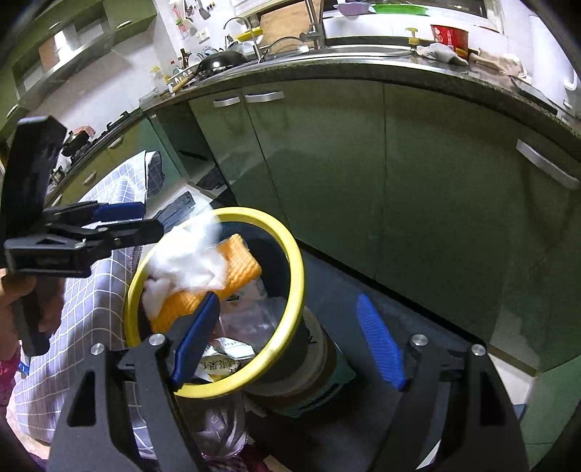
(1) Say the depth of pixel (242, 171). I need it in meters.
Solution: Around 0.874 meters.
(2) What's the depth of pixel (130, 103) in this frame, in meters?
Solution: That's 1.388 meters.
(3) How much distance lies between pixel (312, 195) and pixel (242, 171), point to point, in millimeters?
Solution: Somewhere around 368 millimeters.
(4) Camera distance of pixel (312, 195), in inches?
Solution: About 26.0 inches.
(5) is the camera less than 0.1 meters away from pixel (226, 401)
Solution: no
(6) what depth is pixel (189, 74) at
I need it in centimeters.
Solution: Somewhere near 89.3 centimeters.
